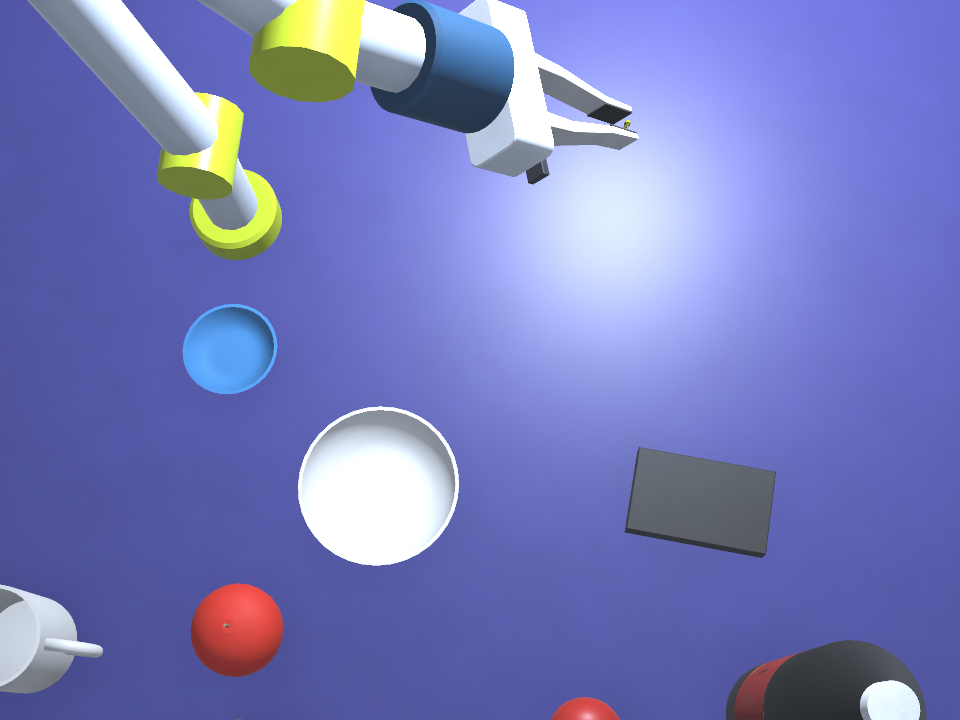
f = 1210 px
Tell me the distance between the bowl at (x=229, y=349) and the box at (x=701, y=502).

0.441 meters

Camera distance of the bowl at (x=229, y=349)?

1.093 meters

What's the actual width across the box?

0.074 meters

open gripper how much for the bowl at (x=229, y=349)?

0.083 meters

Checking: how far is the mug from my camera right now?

0.950 meters

